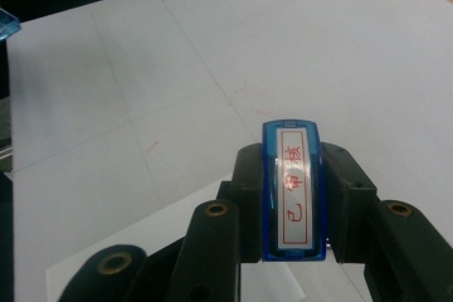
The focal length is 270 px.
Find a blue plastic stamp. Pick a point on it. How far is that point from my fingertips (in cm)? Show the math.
Where the fingertips would meet: at (287, 166), depth ~ 11.2 cm
Blue plastic stamp: at (293, 185), depth ~ 8.4 cm
Ahead = object depth - fingertip depth = 8.4 - 11.2 = -2.8 cm
Right of the fingertips ~ 0.0 cm
Down from the fingertips ~ 0.4 cm
Total distance = sqrt(ahead**2 + right**2 + down**2) = sqrt((-2.8)**2 + 0.0**2 + 0.4**2) = 2.8 cm
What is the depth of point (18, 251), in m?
0.201
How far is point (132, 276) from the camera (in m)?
0.054
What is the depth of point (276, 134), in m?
0.090
